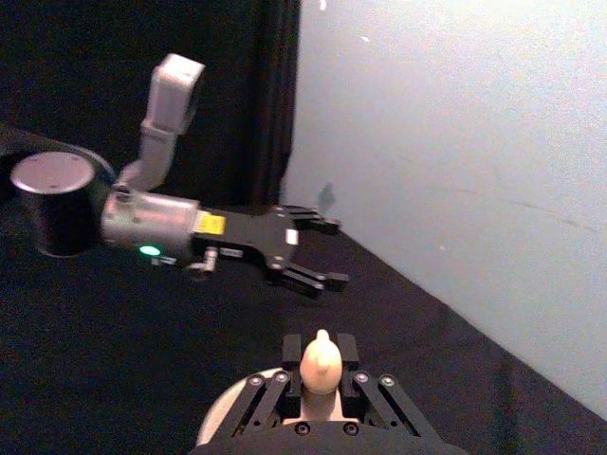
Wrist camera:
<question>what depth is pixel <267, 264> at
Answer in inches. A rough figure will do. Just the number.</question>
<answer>13</answer>
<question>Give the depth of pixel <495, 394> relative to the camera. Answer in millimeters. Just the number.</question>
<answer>380</answer>
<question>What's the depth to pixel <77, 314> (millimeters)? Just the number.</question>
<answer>415</answer>
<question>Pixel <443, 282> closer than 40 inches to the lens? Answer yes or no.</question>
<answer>yes</answer>
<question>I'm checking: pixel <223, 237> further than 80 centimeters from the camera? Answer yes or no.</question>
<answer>no</answer>
